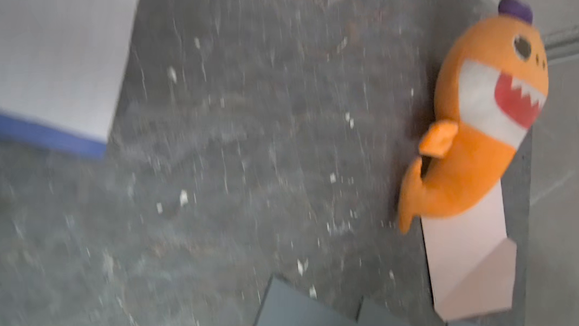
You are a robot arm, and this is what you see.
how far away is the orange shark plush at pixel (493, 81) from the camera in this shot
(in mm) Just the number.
335

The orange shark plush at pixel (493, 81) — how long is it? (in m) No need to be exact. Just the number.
0.21

